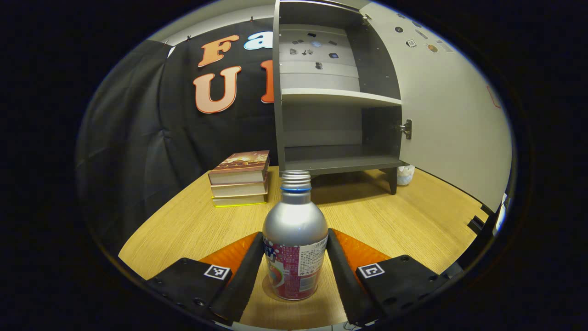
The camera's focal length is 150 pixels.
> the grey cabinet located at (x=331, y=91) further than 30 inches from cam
no
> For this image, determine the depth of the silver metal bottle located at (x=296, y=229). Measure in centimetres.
10.6 centimetres
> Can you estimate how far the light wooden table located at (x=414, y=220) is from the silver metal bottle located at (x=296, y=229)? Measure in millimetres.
391 millimetres
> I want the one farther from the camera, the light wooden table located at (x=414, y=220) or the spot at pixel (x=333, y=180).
the spot at pixel (x=333, y=180)
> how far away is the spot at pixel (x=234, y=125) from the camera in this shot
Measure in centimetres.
75.6 centimetres
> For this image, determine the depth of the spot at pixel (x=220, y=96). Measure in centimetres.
68.2 centimetres
